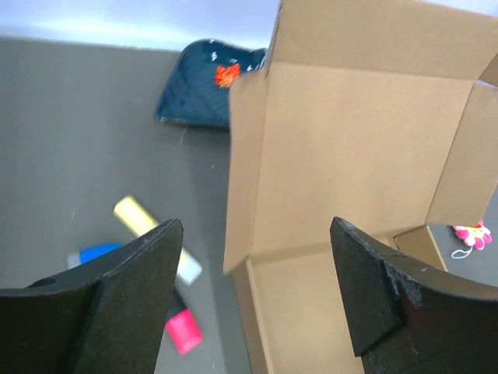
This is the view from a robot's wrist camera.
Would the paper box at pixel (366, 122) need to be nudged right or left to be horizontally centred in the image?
Left.
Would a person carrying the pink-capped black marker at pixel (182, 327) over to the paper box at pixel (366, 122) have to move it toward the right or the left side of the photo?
Right.
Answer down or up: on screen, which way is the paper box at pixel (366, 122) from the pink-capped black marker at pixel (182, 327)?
Up.
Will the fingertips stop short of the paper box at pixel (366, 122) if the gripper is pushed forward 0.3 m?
No.
